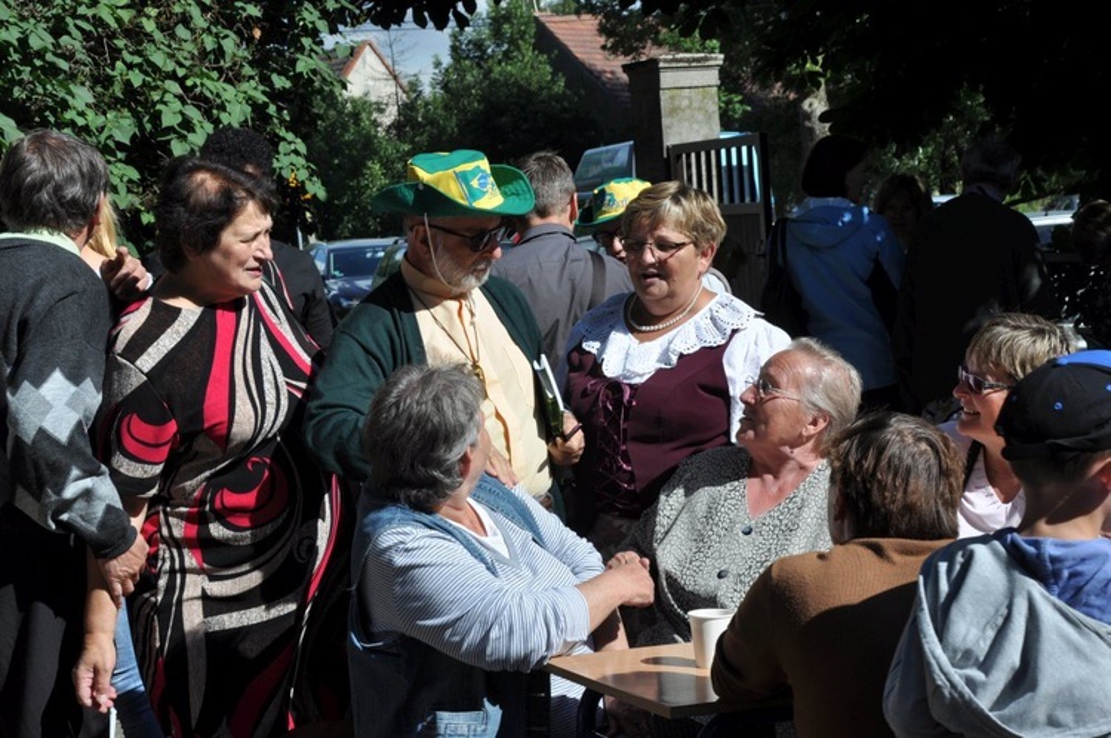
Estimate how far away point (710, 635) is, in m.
3.227
